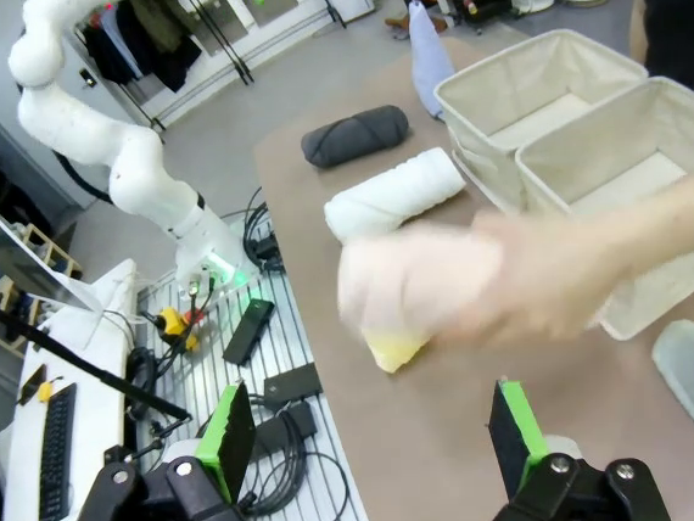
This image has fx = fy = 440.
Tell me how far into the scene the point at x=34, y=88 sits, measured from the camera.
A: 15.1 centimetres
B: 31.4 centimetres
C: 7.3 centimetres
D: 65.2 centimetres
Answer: D
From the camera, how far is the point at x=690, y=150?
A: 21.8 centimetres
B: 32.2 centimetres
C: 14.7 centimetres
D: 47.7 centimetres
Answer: D
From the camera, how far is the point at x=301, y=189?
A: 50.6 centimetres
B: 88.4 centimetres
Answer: B
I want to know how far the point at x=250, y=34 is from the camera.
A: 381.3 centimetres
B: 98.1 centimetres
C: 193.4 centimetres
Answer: A
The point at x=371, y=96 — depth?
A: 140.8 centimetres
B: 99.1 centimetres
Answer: B
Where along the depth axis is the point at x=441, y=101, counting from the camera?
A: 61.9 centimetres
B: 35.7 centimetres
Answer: A
